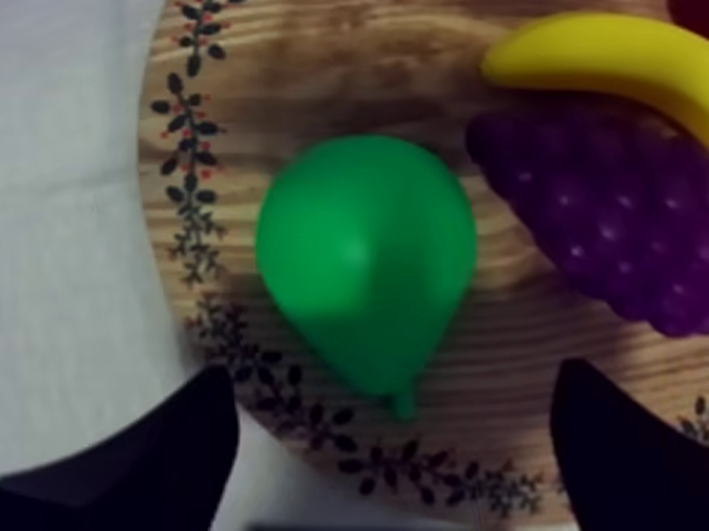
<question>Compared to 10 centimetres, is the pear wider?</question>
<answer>no</answer>
